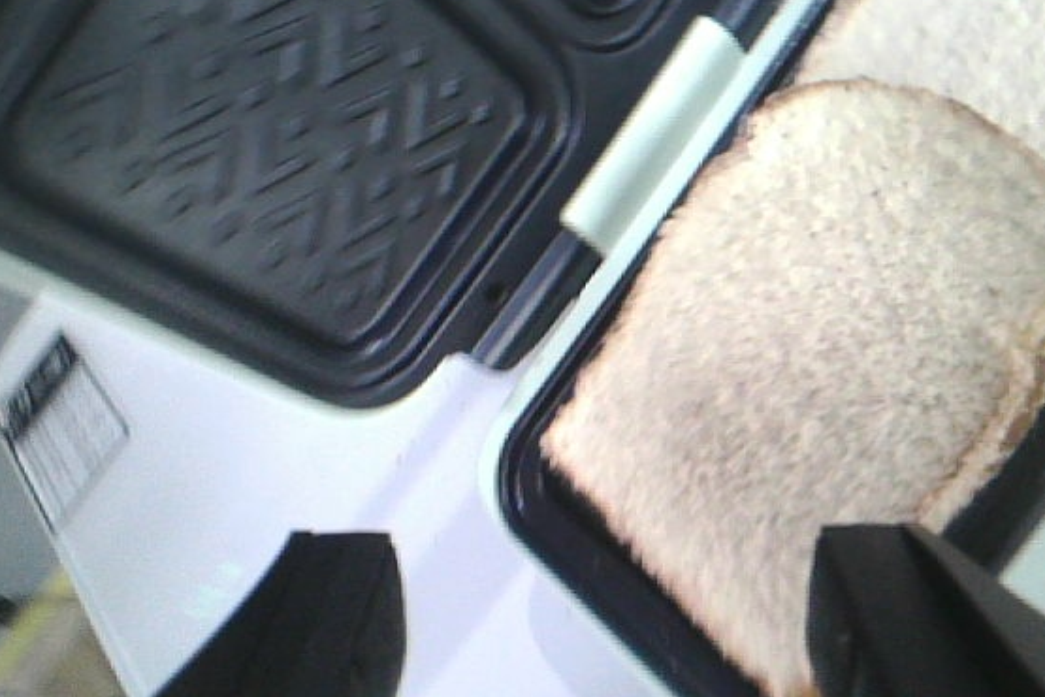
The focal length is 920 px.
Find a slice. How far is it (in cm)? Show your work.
Pixel: (844, 330)
Opposite edges: (655, 575), (997, 128)
Size in pixels = √((997 − 655)² + (575 − 128)²) = 563 px
Physical size ≈ 13.6 cm
Depth = focal length × physical size ÷ size in pixels = 920 × 13.6 ÷ 563 = 22.2 cm
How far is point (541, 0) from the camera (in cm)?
25.5
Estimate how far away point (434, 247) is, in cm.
26.6
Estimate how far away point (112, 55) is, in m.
0.20
